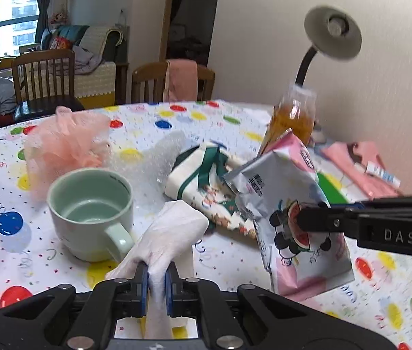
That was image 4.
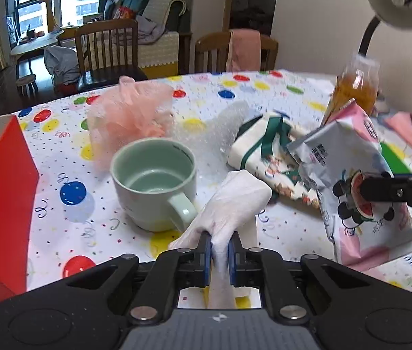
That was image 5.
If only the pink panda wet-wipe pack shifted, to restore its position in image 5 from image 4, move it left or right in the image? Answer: Right
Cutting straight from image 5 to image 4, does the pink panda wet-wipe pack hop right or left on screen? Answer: Left
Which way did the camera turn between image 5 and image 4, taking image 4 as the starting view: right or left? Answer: Left
